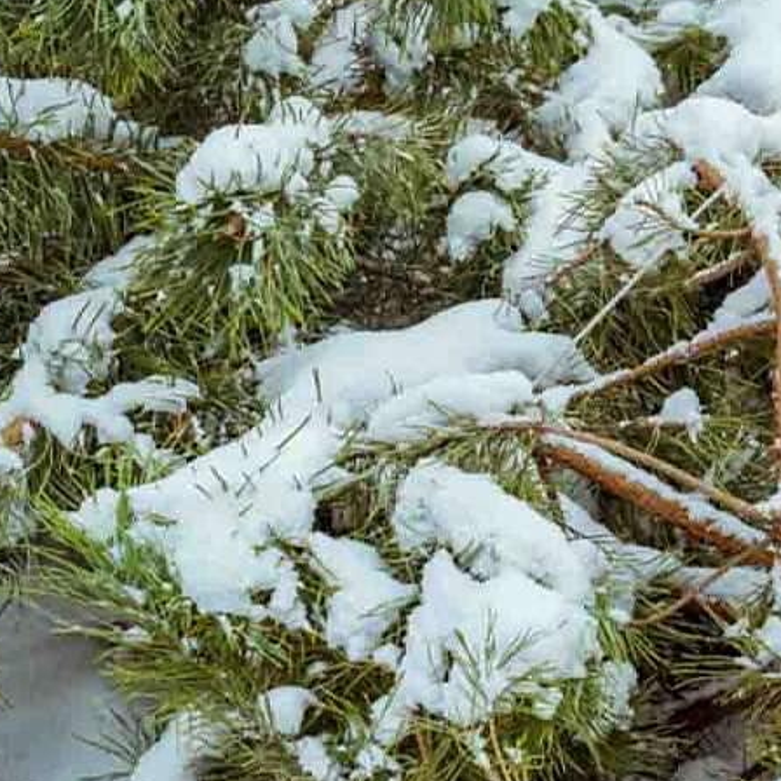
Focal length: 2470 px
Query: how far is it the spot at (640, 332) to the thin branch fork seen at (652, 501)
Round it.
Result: 0.3 m
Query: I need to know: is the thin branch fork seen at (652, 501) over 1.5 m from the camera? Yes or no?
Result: yes
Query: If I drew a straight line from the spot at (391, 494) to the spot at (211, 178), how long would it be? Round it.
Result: 0.3 m
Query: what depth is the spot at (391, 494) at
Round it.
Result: 2.1 m
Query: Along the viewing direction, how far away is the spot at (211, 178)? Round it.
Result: 2.1 m
